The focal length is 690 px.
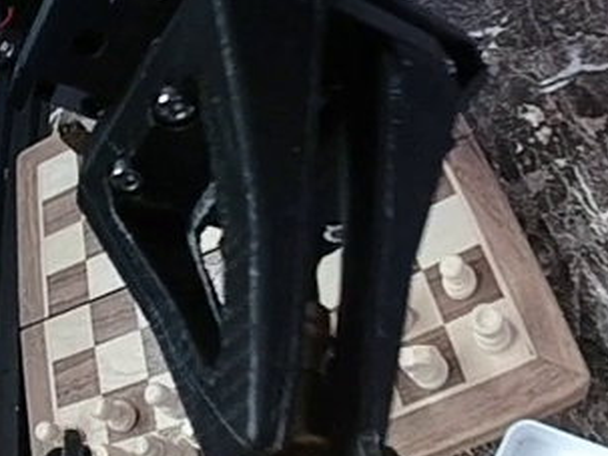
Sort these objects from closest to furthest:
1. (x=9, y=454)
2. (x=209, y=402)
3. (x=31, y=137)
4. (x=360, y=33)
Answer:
1. (x=209, y=402)
2. (x=360, y=33)
3. (x=9, y=454)
4. (x=31, y=137)

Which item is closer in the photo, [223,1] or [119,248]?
[223,1]

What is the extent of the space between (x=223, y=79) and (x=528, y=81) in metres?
0.315

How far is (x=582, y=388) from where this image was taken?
0.284 m

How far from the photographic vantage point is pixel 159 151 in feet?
0.437

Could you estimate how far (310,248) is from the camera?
0.348 ft

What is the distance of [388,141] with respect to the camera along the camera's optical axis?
120mm

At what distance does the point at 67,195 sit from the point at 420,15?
0.339 m

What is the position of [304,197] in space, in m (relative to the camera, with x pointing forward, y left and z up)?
(0.107, 0.000, 0.005)

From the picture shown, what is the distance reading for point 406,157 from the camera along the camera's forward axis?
0.397 ft

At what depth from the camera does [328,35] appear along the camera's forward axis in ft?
0.419

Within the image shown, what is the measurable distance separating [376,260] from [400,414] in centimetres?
21.4

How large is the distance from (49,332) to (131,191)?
0.287m

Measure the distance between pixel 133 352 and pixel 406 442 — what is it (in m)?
0.156

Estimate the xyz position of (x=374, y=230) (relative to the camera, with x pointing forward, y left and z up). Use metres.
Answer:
(0.113, -0.012, 0.000)

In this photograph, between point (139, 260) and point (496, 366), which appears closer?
point (139, 260)

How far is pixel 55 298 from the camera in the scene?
39.9 cm

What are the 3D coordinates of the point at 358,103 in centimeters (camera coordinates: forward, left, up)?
(12.7, -1.0, 2.3)

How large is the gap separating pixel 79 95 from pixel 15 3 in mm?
511

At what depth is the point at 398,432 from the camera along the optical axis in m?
0.303

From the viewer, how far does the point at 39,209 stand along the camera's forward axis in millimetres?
436

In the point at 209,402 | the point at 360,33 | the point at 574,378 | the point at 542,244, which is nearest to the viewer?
the point at 209,402
